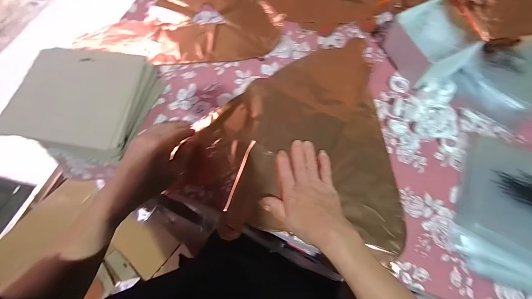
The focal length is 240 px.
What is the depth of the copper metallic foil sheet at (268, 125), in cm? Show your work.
Edges: (167, 192), (399, 192)
Actual span: about 41.8 cm
Span in the image = 399 - 167 = 232 px
Distance from the camera = focal length * actual span / span in the image = 240 * 41.8 / 232 = 43.2 cm
